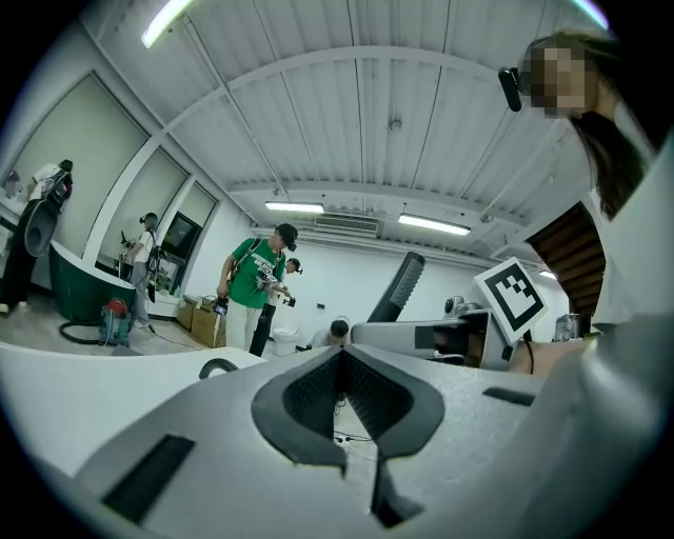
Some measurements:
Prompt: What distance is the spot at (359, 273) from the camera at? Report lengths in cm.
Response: Roughly 354.8 cm

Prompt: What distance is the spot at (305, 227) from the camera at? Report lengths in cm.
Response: Roughly 372.4 cm

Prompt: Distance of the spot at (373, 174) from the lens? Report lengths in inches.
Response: Roughly 82.3 in

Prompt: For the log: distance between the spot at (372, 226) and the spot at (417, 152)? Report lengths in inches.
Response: Roughly 63.0 in

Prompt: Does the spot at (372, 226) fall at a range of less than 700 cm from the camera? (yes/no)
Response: Yes

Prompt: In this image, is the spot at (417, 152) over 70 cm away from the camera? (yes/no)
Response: Yes

